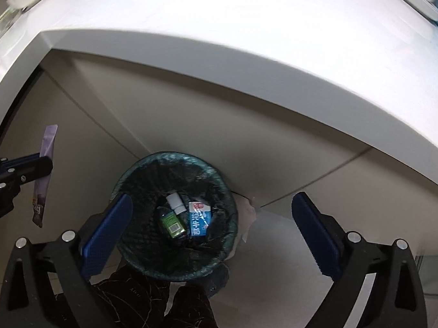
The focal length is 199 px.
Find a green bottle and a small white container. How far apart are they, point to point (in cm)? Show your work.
Green bottle: at (172, 222), depth ≈ 55.9 cm
Small white container: at (175, 202), depth ≈ 58.8 cm
Gap in the image plane ≈ 5.8 cm
Depth gap = 58.8 - 55.9 = 2.9 cm
Total distance = √(gap in the image plane² + depth gap²) = √(5.8² + 2.9²) = 6.5 cm
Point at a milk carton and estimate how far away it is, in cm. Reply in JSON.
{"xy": [198, 219], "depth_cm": 55.8}
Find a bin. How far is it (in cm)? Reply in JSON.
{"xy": [228, 220], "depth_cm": 36.4}
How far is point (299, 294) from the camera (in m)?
0.636
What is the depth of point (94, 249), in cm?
6.2
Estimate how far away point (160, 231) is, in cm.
55.8
